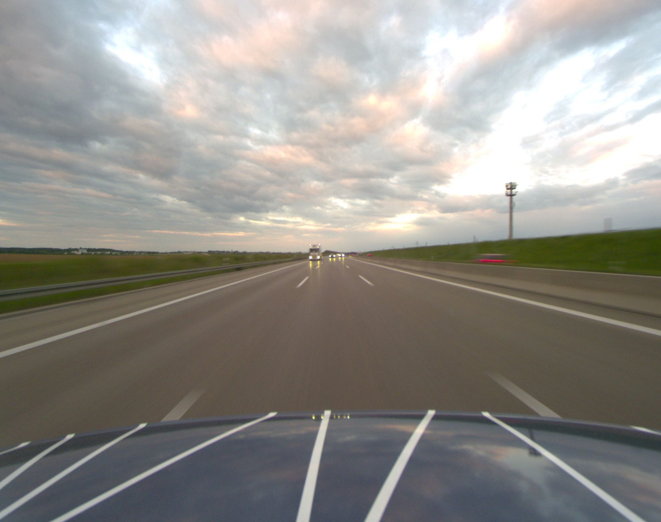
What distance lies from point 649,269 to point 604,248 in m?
9.99

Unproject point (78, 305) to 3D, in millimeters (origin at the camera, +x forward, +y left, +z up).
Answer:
(10690, 8829, -1545)

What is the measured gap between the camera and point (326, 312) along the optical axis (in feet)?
28.3

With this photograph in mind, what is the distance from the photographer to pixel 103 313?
9390mm

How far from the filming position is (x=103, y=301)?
1183 cm

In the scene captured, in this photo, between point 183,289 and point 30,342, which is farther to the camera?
point 183,289

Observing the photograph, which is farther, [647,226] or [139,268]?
[647,226]

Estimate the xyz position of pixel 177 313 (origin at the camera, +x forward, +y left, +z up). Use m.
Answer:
(9.22, 4.61, -1.57)

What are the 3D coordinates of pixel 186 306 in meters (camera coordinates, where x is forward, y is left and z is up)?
(10.38, 4.89, -1.54)

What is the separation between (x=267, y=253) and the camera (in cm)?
6180

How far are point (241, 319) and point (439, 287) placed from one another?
901 cm

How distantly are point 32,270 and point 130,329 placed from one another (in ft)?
31.2

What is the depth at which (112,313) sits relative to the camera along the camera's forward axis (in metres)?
9.51

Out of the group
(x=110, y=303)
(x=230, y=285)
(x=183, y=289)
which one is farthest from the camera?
(x=230, y=285)

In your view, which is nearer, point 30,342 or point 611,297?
point 30,342

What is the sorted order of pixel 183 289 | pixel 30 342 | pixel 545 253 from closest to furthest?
pixel 30 342
pixel 183 289
pixel 545 253

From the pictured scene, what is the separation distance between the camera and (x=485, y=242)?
66002 millimetres

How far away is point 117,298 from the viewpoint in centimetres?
1266

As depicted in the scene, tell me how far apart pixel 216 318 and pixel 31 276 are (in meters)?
9.73

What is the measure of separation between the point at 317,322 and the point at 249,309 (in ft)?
9.75

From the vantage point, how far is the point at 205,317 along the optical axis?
27.6 feet

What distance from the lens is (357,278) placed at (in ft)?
62.8

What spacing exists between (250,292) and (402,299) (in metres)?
6.83
